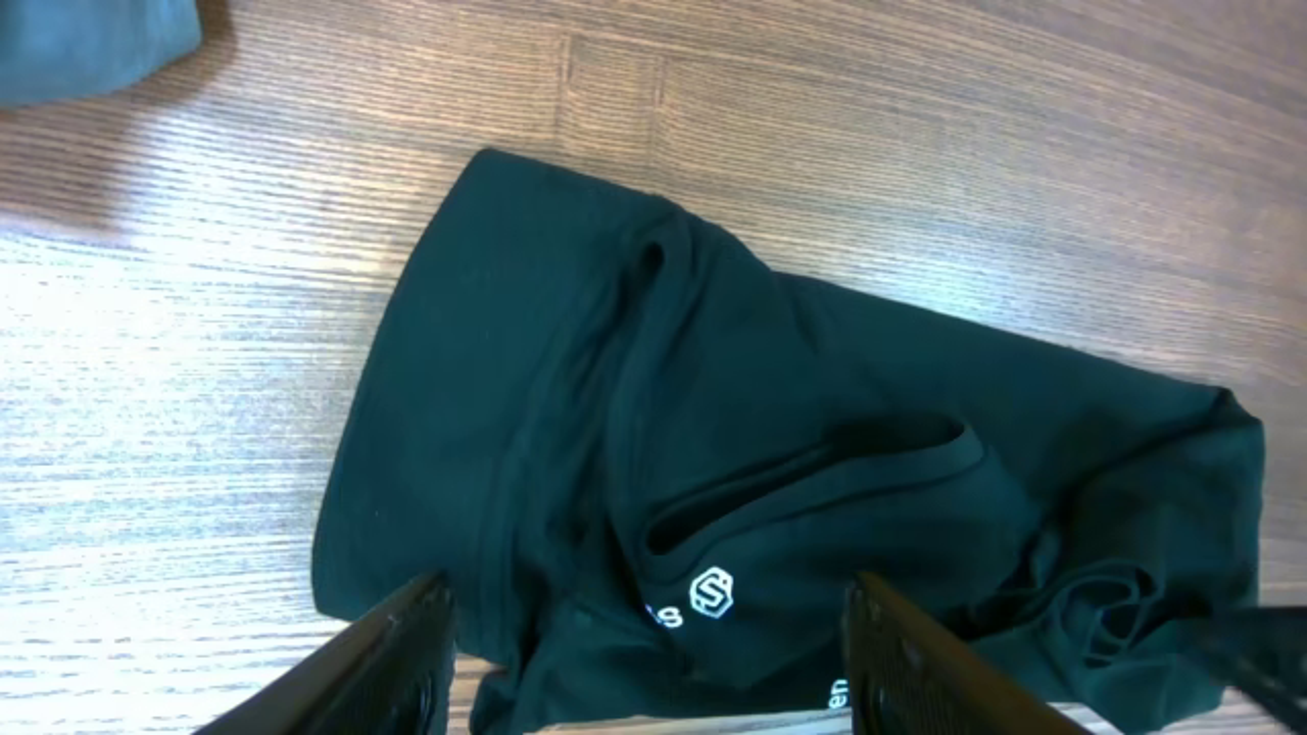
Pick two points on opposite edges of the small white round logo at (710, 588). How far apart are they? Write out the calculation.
Actual size: about 1.8 cm
Opposite edges: (710, 566), (710, 617)
Size in the image = 617 - 566 = 51 px
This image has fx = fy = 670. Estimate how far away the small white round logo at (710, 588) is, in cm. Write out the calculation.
Distance from the camera = focal length * actual size / size in the image = 670 * 1.8 / 51 = 23.6 cm
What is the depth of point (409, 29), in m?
0.225
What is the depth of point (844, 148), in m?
0.280
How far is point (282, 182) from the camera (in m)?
0.217
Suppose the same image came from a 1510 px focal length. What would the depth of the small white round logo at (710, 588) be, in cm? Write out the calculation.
Distance from the camera = focal length * actual size / size in the image = 1510 * 1.8 / 51 = 53.3 cm
